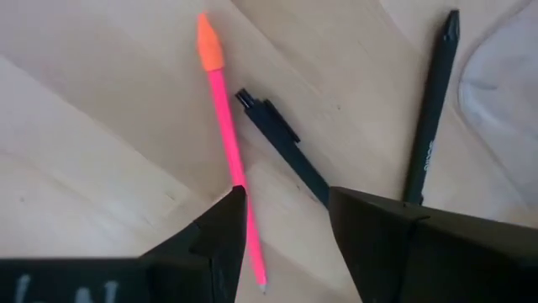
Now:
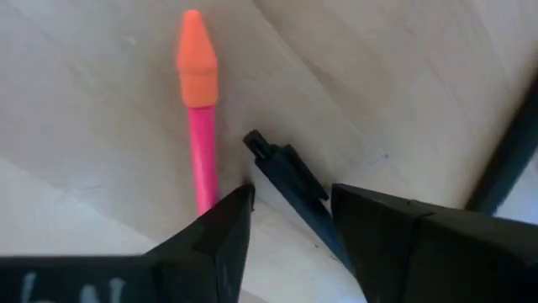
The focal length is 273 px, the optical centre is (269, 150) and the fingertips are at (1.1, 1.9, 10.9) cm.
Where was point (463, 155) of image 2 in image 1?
[396, 106]
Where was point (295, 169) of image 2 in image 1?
[273, 117]
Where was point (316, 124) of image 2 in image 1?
[284, 83]
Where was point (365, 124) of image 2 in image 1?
[318, 83]
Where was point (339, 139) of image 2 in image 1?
[301, 94]
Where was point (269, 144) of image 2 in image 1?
[253, 98]
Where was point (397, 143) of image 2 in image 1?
[344, 97]
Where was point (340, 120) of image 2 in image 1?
[301, 80]
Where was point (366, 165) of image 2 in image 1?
[325, 114]
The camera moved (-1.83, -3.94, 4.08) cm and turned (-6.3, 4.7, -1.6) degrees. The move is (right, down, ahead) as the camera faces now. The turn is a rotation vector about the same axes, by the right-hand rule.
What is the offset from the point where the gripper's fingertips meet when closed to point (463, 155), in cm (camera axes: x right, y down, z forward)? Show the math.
In image 1: (396, 106)
Lens distortion: small
Without the rotation = (396, 106) rotated by (6.3, -4.7, 1.6) degrees = (374, 80)
Parallax in x = 374 − 463 = -89 px
Pixels from centre = 374 − 269 = 105 px
Depth = (focal length × move right − pixels from centre × move ahead) ÷ parallax = (273 × (-1.83) − 105 × 4.08) ÷ (-89) = (-499.59 − 428.4) ÷ (-89) = -927.99 ÷ (-89) = 10.4 cm
Right of the camera = (x − centre x) × depth ÷ focal length = (463 − 269) × 10.4 ÷ 273 = 7.4 cm
Down from the camera = (y − centre y) × depth ÷ focal length = (155 − 150) × 10.4 ÷ 273 = 0.2 cm
Offset = (right, down, depth) − fingertips = (7.4, 0.2, 10.4) − (1.1, 1.9, 10.9) = (6.3, -1.7, -0.5) cm
Between the fingers? no
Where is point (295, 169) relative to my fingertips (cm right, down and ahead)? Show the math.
In image 1: (273, 117)
Lens distortion: small
Without the rotation = (273, 117) rotated by (6.3, -4.7, 1.6) degrees = (252, 86)
Parallax in y = 86 − 169 = -83 px
Pixels from centre = 86 − 150 = -64 px
Depth = (focal length × move down − pixels from centre × move ahead) ÷ parallax = (273 × (-3.94) − (-64) × 4.08) ÷ (-83) = (-1075.62 − (-261.12)) ÷ (-83) = -814.5 ÷ (-83) = 9.8 cm
Right of the camera = (x − centre x) × depth ÷ focal length = (295 − 269) × 9.8 ÷ 273 = 0.9 cm
Down from the camera = (y − centre y) × depth ÷ focal length = (169 − 150) × 9.8 ÷ 273 = 0.7 cm
Offset = (right, down, depth) − fingertips = (0.9, 0.7, 9.8) − (1.1, 1.9, 10.9) = (-0.2, -1.2, -1.1) cm
Between the fingers? maybe
